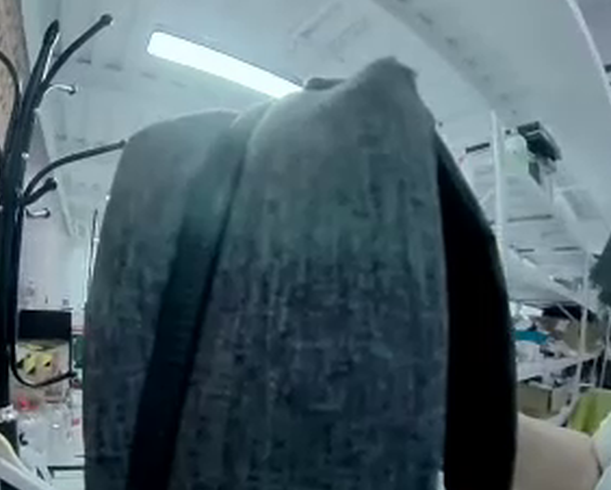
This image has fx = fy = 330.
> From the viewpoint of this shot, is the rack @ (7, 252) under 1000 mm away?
Yes.
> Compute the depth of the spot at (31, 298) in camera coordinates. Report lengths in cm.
233.5 cm.
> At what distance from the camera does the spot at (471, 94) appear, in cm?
That's 235.9 cm.
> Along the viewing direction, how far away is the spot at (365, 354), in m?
Maybe 0.066 m.
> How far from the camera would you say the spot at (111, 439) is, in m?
I'd estimate 0.057 m.
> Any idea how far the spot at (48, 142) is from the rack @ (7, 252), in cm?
302.9 cm or so.
